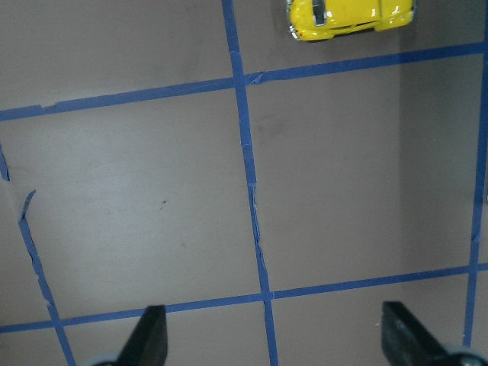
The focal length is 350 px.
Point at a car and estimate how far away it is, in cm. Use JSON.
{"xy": [316, 20], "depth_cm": 29.3}
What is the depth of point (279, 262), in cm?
39.8
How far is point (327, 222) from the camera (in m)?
0.383
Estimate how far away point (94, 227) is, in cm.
37.7
